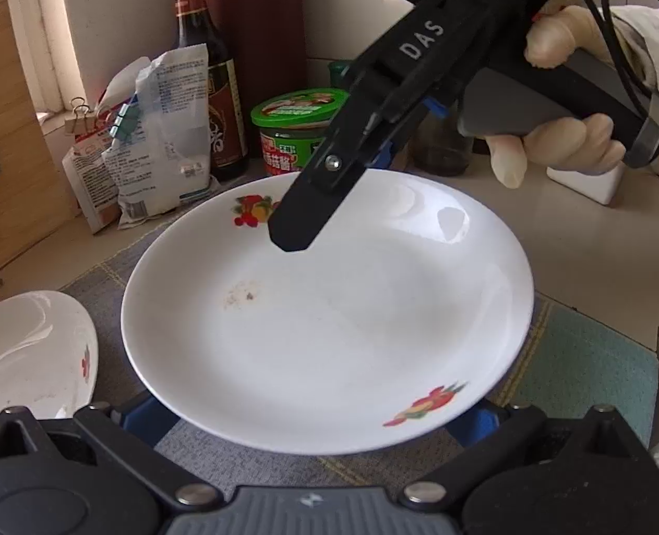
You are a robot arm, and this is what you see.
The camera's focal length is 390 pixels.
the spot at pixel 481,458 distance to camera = 7.0 cm.
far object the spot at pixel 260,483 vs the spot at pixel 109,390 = The spot at pixel 109,390.
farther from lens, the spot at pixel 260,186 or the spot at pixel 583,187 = The spot at pixel 583,187.
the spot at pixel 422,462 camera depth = 16.9 cm.
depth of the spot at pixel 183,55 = 30.2 cm.
